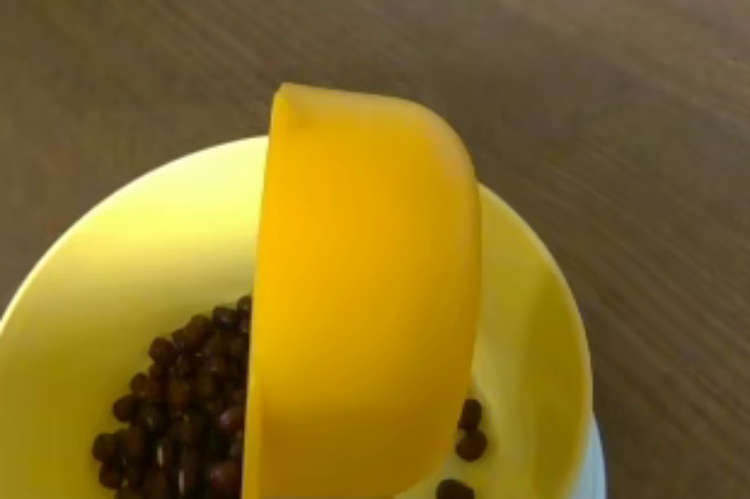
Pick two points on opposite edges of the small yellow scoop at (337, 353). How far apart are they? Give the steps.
Physical span ≈ 2.8 cm
Edges: (252, 348), (470, 362)
Apparent span = sqrt((470 - 252)^2 + (362 - 348)^2) = 218 px
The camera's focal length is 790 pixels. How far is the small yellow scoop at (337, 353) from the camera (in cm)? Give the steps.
Distance from the camera = focal length * physical span / apparent span = 790 * 2.8 / 218 = 10.1 cm
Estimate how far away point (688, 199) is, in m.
0.26
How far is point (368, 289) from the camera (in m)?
0.10
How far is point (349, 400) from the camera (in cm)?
9.8
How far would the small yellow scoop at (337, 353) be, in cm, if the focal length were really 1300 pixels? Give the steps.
Distance from the camera = focal length * physical span / apparent span = 1300 * 2.8 / 218 = 16.7 cm
